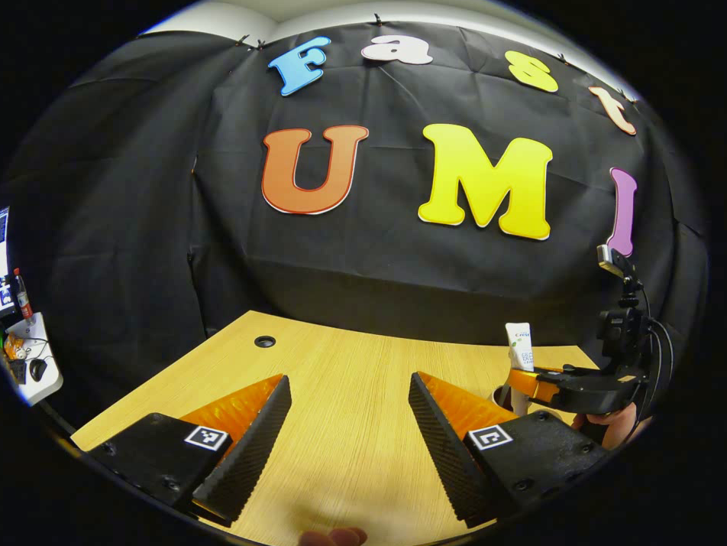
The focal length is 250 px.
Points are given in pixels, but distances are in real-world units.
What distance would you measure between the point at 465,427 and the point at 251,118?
0.85m

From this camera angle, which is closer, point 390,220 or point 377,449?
point 377,449

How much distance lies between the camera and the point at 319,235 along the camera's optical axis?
0.60 meters

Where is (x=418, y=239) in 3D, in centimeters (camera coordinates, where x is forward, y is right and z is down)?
(57.8, 13.3, -9.2)

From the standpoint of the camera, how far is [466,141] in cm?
49.4

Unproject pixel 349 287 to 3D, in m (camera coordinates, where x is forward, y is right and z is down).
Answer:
(0.626, -0.036, 0.044)

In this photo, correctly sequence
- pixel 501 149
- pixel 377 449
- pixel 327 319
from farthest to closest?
pixel 327 319 > pixel 501 149 > pixel 377 449

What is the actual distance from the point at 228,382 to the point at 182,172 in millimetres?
683

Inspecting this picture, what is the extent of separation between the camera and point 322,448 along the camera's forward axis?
0.920ft

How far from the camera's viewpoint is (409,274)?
596 millimetres

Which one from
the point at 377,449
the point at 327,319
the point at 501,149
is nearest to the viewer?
the point at 377,449

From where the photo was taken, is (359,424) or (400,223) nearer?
(359,424)

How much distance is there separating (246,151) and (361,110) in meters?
0.35

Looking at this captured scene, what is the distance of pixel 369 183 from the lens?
566 mm

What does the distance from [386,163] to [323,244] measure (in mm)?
284

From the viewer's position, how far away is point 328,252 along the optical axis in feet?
2.00

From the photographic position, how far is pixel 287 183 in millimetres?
588

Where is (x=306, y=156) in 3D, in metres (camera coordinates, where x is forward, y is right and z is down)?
(0.571, -0.149, -0.353)

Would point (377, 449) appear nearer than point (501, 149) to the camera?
Yes

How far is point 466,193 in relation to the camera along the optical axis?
52.7cm

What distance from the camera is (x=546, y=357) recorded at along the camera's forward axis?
0.54m

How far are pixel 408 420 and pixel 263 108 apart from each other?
0.97 meters

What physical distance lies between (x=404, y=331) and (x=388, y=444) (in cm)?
37.4
